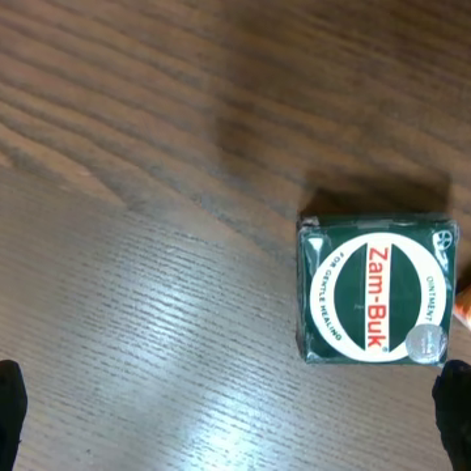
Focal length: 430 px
sideways alignment to the Zam-Buk box at 376,288 (centimeters; use signs: + is left) = -6
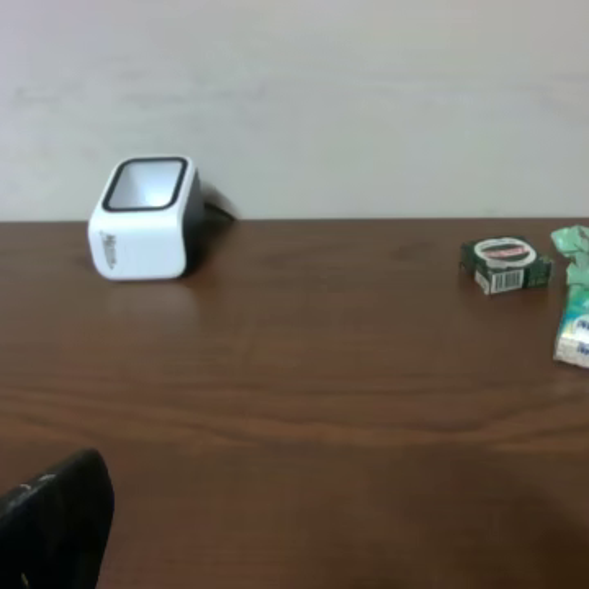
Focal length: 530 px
sideways alignment to the tin at 506,264 (centimeters; use signs: + is left) = -12
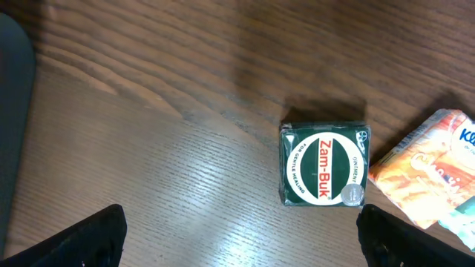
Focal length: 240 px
sideways alignment to the green box at 324,163 (centimeters; count left as positive) = -6
